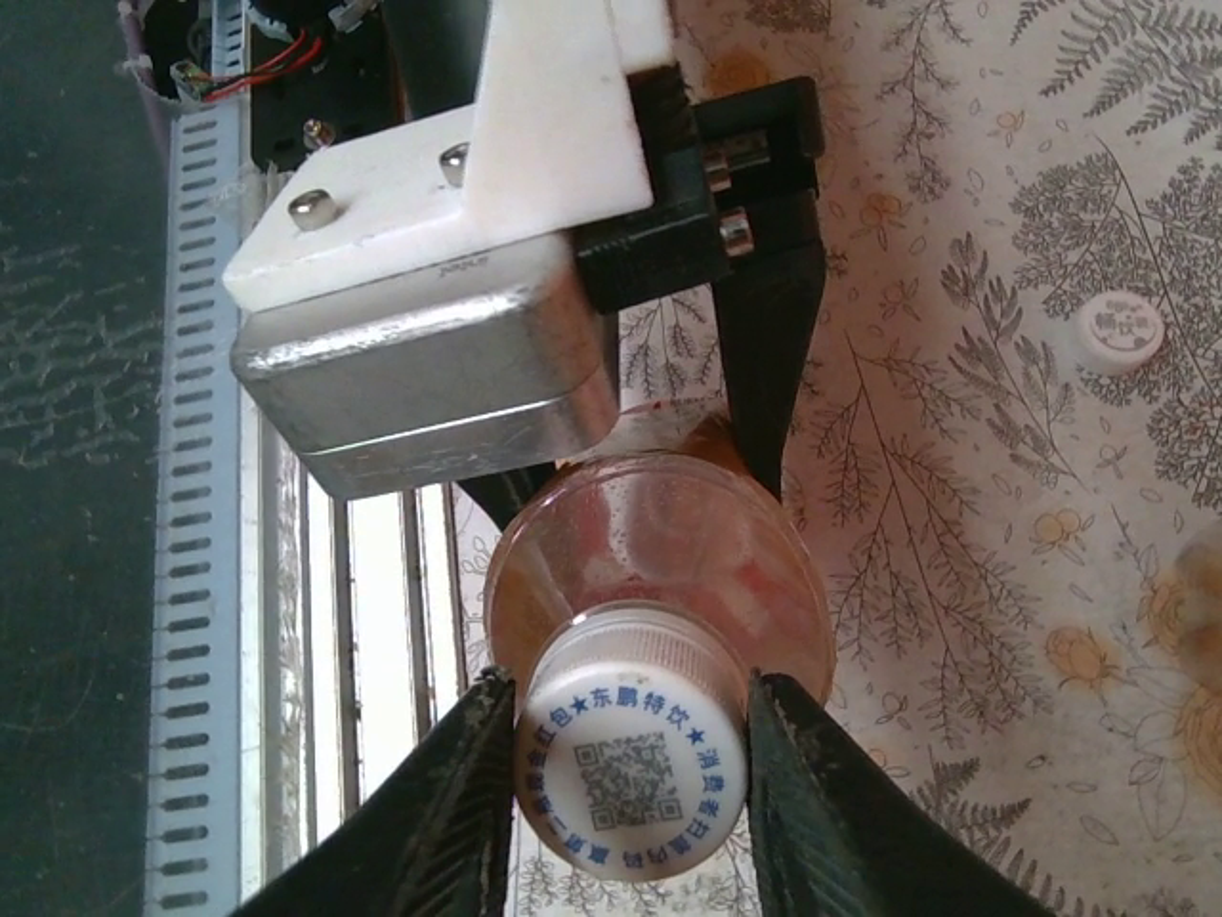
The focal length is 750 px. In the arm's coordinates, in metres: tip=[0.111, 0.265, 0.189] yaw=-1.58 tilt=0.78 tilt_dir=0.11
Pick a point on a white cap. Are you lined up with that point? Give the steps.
White cap: pixel (629, 755)
Going straight down, the gripper lands at: (629, 714)
Offset right in the picture ≈ 0.000 m
Offset up in the picture ≈ -0.004 m
Picture right, in the arm's axes = (cos(yaw), sin(yaw)) = (cos(-1.58), sin(-1.58)) = (-0.009, -1.000)
Picture up, in the arm's axes = (-sin(yaw), cos(yaw)) = (1.000, -0.009)
Move = offset right · picture right + offset up · picture up = 0.000 · (-0.009, -1.000) + (-0.004) · (1.000, -0.009) = (-0.004, 0.000) m
New position = tip + move = (0.111, 0.265) + (-0.004, 0.000) = (0.107, 0.265) m
Distance to move = √((-0.004)² + 0.000²) = 0.004 m
Lined up (within 0.02 m)? 0.004 < 0.02, so yes
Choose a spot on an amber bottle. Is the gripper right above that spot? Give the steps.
Amber bottle: pixel (659, 562)
Going straight down, the gripper lands at: (629, 714)
Offset right in the picture ≈ 0.003 m
Offset up in the picture ≈ 0.024 m
Picture right, in the arm's axes = (cos(yaw), sin(yaw)) = (cos(-1.58), sin(-1.58)) = (-0.009, -1.000)
Picture up, in the arm's axes = (-sin(yaw), cos(yaw)) = (1.000, -0.009)
Move = offset right · picture right + offset up · picture up = 0.003 · (-0.009, -1.000) + 0.024 · (1.000, -0.009) = (0.024, -0.003) m
New position = tip + move = (0.111, 0.265) + (0.024, -0.003) = (0.135, 0.262) m
Distance to move = √(0.024² + (-0.003)²) = 0.024 m
Lined up (within 0.02 m)? 0.024 ≥ 0.02, so no
